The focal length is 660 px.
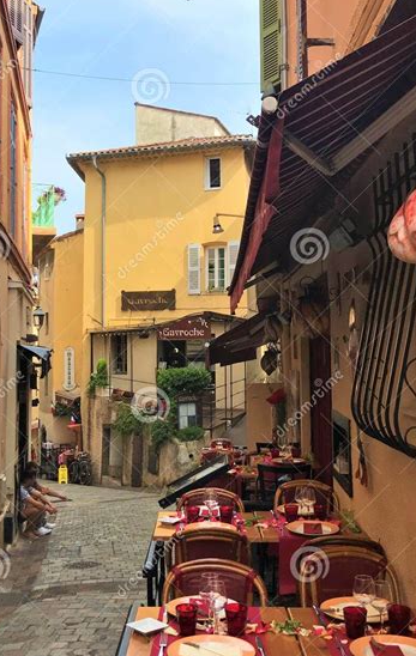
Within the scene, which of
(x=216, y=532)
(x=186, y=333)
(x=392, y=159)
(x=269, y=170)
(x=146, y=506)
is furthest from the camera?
(x=186, y=333)

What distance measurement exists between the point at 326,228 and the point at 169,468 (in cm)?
1695

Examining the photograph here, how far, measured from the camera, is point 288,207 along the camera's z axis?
4977 mm

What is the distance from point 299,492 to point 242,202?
20408 millimetres

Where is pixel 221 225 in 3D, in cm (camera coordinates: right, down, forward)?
(52, -401, 2569)

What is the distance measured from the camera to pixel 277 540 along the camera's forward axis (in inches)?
234

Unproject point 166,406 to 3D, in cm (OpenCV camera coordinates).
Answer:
(-146, 275, 2293)

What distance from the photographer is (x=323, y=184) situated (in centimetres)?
480

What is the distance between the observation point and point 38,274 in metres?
35.7

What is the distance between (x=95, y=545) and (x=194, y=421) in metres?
12.6

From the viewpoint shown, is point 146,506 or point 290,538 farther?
point 146,506

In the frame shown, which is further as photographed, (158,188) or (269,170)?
(158,188)

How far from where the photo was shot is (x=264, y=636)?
3.68 metres

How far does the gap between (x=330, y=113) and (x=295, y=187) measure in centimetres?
115

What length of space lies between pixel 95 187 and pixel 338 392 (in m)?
21.6

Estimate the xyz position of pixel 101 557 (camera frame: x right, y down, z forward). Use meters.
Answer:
(-1.54, 3.32, 9.47)

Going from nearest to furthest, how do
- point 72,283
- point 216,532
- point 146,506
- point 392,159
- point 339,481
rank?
point 392,159 < point 216,532 < point 339,481 < point 146,506 < point 72,283

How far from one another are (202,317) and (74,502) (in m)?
8.93

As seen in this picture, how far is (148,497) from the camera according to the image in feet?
58.2

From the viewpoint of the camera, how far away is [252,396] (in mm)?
15629

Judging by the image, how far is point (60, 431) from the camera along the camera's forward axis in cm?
3159

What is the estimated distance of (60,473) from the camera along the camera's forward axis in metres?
24.7

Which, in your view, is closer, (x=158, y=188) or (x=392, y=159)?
(x=392, y=159)
